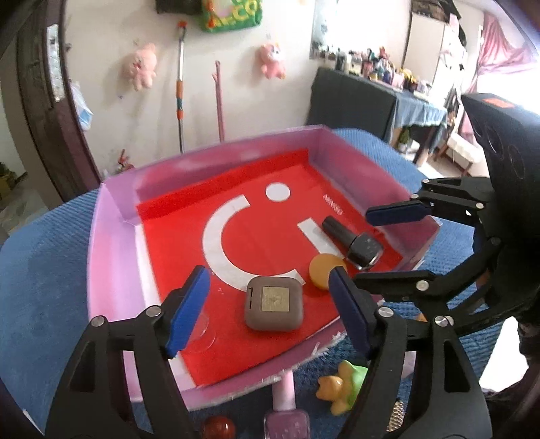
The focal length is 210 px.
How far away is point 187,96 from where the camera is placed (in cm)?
98.0

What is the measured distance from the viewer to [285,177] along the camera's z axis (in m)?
0.295

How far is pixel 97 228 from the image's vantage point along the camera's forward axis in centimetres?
14.4

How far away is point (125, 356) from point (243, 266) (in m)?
0.144

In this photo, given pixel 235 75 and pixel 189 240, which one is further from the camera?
pixel 235 75

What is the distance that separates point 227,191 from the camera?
10.67 inches

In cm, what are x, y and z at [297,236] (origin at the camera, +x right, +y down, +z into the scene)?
(3.3, 2.3, 23.5)

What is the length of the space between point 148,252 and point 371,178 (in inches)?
11.18

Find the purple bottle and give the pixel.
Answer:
(286, 419)

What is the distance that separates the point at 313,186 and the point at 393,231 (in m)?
0.125

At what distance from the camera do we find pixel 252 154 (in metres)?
0.267

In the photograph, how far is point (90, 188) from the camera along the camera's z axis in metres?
0.479

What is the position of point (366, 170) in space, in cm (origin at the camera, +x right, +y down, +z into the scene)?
(12.7, -5.9, 24.3)

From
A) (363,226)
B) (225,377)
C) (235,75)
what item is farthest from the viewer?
(235,75)

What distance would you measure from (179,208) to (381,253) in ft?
0.795

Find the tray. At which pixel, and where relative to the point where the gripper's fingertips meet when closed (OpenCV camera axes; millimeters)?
[112, 243], offset (-161, -6, 40)

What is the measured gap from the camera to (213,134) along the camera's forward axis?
1.242 metres

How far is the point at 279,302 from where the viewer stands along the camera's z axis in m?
0.161

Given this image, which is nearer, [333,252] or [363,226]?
[333,252]
